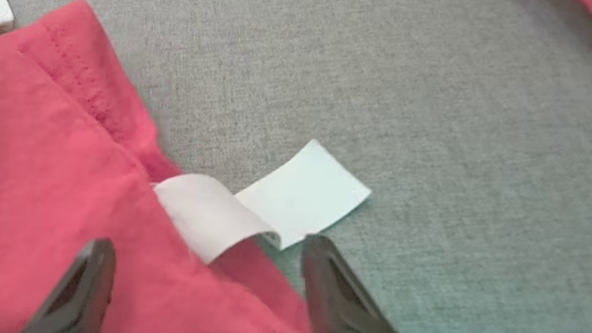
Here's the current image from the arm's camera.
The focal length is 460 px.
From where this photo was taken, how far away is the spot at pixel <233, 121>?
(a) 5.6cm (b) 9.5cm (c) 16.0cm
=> (c) 16.0cm
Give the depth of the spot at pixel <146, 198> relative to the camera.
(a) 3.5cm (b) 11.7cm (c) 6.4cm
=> (b) 11.7cm
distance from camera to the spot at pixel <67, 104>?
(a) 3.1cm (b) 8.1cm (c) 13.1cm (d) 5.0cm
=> (c) 13.1cm
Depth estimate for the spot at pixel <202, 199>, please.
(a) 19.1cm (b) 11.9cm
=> (b) 11.9cm
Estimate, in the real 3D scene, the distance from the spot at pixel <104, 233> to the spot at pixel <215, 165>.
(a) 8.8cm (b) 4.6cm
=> (b) 4.6cm
